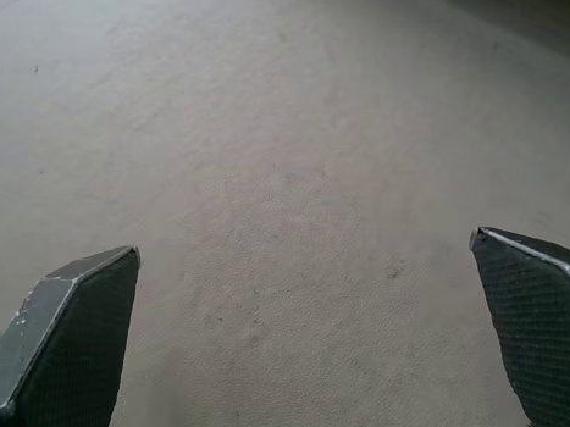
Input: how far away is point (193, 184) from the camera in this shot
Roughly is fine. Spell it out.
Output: one hundred forty-seven millimetres
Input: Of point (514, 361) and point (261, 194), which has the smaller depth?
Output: point (514, 361)
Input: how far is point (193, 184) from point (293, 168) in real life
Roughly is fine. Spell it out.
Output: thirty-one millimetres
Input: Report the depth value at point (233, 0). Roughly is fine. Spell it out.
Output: two hundred six millimetres
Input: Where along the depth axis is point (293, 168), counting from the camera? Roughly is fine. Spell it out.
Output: one hundred forty-eight millimetres
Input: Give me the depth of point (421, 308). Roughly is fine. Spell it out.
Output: one hundred nineteen millimetres
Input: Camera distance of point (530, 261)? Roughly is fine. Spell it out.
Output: eighty-two millimetres
